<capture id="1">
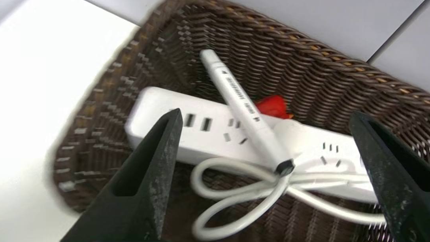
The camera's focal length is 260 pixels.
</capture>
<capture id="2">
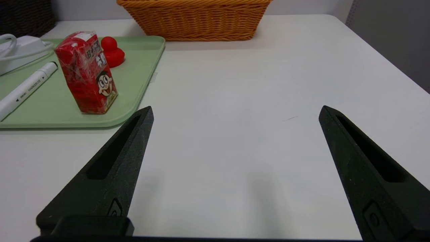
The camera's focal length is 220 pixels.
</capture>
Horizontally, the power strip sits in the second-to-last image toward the right.
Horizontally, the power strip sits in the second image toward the left.
